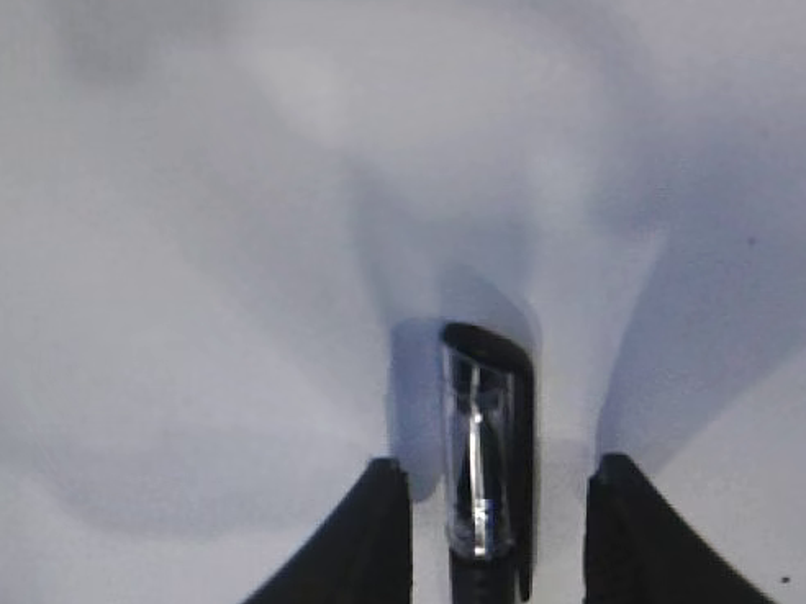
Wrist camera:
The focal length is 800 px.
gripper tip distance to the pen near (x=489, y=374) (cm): 2
